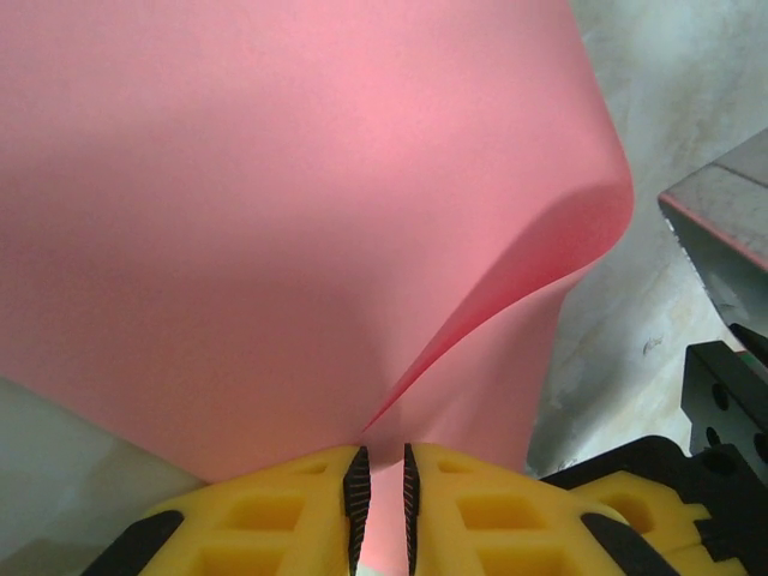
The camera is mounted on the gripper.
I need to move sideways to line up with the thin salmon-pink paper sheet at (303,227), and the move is 12 mm to the left.
